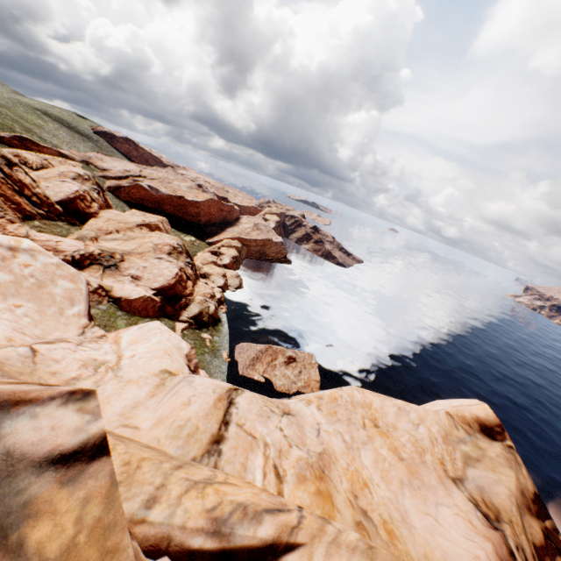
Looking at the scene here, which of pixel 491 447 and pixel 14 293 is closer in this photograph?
pixel 14 293

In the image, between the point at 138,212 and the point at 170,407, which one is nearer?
the point at 170,407

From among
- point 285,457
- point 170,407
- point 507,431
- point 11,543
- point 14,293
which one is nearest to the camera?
point 11,543

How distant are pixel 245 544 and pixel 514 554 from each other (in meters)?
9.78

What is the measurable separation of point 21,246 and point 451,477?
21597 millimetres

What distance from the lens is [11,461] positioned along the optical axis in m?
3.27

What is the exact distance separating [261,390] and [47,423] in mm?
36651

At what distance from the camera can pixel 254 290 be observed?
64.8 meters

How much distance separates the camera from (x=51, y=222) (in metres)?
44.1

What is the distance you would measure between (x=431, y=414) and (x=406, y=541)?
7.04m

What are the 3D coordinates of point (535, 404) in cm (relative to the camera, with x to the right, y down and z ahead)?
(5495, 2677, 6053)

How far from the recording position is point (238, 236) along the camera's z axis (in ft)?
258

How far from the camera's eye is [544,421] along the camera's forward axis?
55.6 m

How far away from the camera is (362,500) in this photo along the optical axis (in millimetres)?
7711

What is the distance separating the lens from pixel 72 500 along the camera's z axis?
3322 mm

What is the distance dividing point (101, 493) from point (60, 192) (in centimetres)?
5980

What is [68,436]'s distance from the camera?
376cm

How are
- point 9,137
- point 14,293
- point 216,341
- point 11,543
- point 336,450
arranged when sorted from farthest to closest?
point 9,137 > point 216,341 > point 14,293 > point 336,450 > point 11,543

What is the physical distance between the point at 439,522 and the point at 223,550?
7.42 m

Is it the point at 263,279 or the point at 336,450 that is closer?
the point at 336,450

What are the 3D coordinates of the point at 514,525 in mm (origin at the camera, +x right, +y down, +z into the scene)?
(8255, 8625, 9875)

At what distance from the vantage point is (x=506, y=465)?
12.4 meters

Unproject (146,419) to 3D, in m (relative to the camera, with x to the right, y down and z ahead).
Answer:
(-4.07, 4.23, 8.53)
